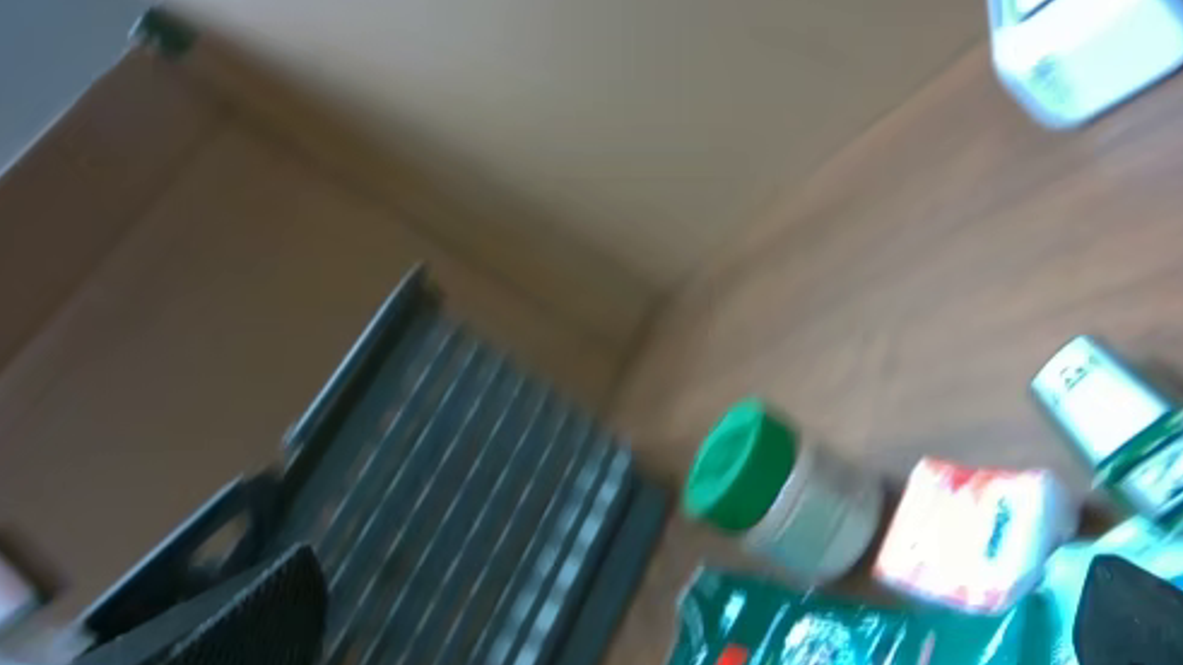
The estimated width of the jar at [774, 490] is 6.2 centimetres.
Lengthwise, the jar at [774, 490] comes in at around 9.9 centimetres.
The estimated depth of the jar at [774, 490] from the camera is 37.0 centimetres.
